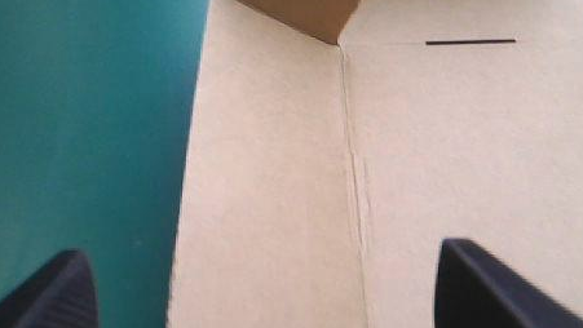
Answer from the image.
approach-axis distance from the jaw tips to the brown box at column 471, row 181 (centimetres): 21.6
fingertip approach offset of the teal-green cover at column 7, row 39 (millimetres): 346
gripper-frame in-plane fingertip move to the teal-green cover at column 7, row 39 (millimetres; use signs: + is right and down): -176, 33
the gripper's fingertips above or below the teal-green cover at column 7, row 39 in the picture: below
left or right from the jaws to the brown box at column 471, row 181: right
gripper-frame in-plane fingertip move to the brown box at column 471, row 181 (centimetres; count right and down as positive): 11.7, 8.3
